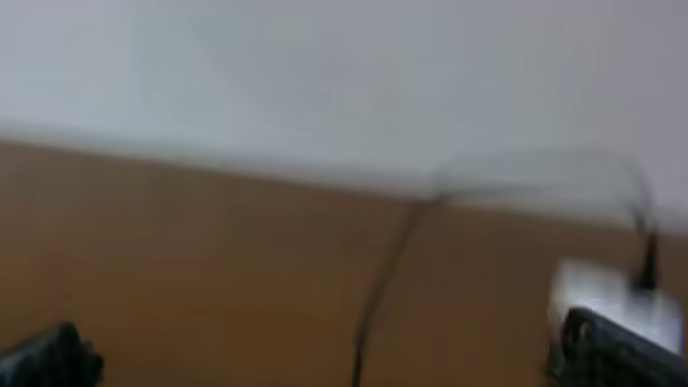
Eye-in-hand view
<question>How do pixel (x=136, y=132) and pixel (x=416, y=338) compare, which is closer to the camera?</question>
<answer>Closer: pixel (x=416, y=338)</answer>
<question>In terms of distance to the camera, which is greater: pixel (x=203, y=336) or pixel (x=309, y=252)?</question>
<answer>It's pixel (x=309, y=252).</answer>
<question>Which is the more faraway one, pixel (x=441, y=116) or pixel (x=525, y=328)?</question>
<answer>That's pixel (x=441, y=116).</answer>
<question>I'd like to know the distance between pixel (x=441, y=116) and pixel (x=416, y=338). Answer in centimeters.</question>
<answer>32.5 cm or so.</answer>
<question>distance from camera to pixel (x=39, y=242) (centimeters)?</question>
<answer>It's roughly 43.9 cm from the lens.</answer>
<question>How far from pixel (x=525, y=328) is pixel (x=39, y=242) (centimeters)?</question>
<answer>Just about 44.6 cm.</answer>
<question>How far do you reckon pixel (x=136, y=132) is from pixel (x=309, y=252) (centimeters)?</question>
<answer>About 39.2 cm apart.</answer>
